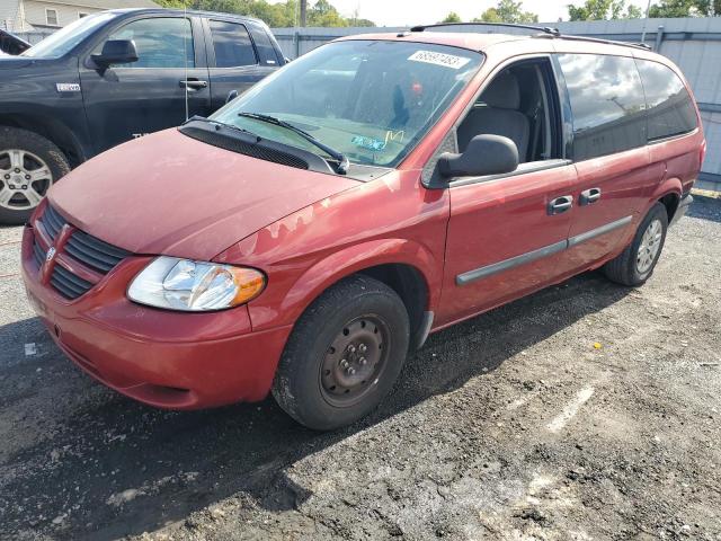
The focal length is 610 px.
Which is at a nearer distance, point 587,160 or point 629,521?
point 629,521

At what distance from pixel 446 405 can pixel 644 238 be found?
261 cm

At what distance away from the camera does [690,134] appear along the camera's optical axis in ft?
15.7

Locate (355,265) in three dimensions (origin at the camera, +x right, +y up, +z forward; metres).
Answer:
(-0.02, 0.02, 2.55)

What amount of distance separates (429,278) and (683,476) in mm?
1444

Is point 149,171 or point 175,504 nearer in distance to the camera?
point 175,504

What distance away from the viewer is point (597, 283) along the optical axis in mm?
5051

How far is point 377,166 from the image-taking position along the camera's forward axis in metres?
2.81

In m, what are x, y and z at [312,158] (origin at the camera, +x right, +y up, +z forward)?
(-0.22, 0.51, 2.79)

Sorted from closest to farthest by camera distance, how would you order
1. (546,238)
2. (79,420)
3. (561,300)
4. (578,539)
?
(578,539)
(79,420)
(546,238)
(561,300)

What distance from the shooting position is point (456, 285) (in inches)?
122

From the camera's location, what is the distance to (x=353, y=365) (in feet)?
9.11

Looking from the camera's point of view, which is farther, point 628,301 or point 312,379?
point 628,301

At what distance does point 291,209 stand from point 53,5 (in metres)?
46.9

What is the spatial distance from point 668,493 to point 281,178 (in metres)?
2.16

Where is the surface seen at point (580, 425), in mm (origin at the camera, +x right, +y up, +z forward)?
(1110, -781, 3061)

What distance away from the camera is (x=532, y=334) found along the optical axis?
403 cm

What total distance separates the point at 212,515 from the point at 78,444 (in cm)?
76

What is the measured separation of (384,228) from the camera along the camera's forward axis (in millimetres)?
2629

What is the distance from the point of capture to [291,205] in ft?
8.04

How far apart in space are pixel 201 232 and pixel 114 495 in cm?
108

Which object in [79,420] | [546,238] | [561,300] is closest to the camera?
[79,420]

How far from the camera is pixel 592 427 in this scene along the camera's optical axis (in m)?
3.05
